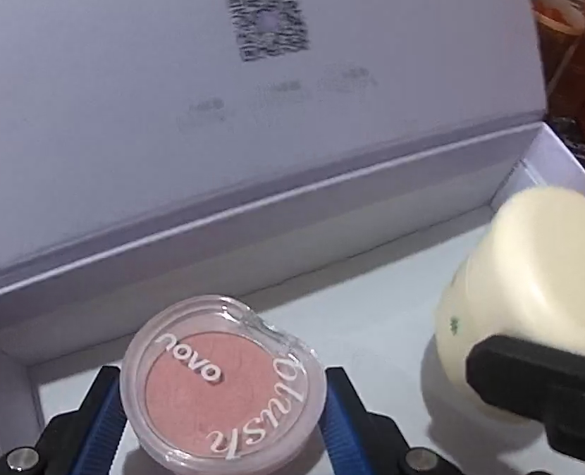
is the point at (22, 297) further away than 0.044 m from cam Yes
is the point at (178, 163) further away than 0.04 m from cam Yes
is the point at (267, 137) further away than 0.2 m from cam No
